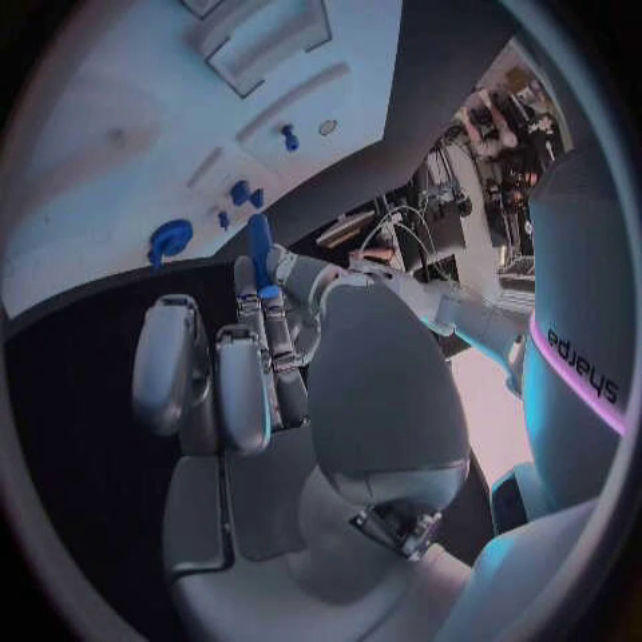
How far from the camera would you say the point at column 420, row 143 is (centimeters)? 26.8 cm.
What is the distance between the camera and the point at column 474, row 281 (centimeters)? 233.0 cm.
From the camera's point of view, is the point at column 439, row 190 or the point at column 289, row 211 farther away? The point at column 439, row 190.
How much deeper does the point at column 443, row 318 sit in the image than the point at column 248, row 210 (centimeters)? 13.8 cm.
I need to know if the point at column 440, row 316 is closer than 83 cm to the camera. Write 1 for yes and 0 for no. 1
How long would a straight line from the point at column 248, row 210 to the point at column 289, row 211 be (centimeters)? 13.3 cm.
